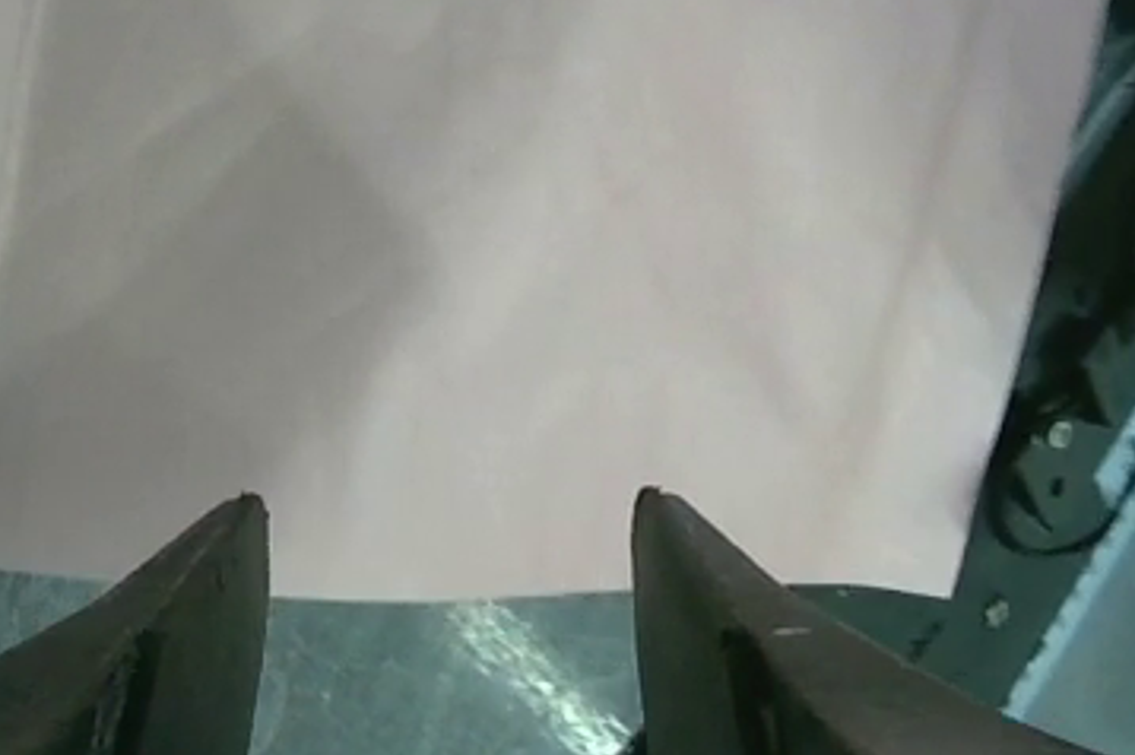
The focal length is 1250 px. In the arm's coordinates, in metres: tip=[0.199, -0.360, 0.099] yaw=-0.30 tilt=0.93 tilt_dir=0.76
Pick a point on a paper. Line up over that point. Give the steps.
Paper: pixel (439, 80)
Going straight down, the gripper lands at: (194, 440)
Gap right in the image ~ 0.049 m
Gap up in the image ~ 0.064 m
Image right, in the arm's axes = (cos(yaw), sin(yaw)) = (cos(-0.30), sin(-0.30)) = (0.955, -0.296)
Image up, in the arm's axes = (-sin(yaw), cos(yaw)) = (0.296, 0.955)
Move = gap right * image right + gap up * image up = 0.049 * (0.955, -0.296) + 0.064 * (0.296, 0.955) = (0.066, 0.047) m
New position = tip + move = (0.199, -0.360) + (0.066, 0.047) = (0.265, -0.313) m
Length of the move = sqrt(0.066**2 + 0.047**2) = 0.081 m
Lined up before moving (within 0.02 m)? 0.081 >= 0.02, so no
